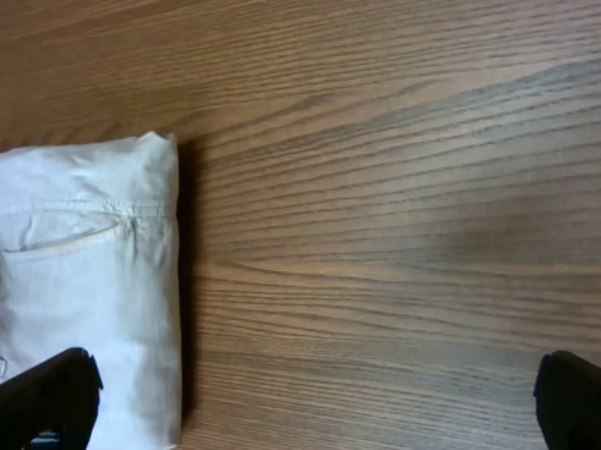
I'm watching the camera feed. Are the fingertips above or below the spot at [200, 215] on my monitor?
Below.
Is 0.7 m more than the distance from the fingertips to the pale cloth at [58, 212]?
Yes.
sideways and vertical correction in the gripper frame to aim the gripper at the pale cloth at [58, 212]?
Left 0.187 m, down 0.073 m.
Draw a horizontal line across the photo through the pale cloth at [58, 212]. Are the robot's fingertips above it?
No.
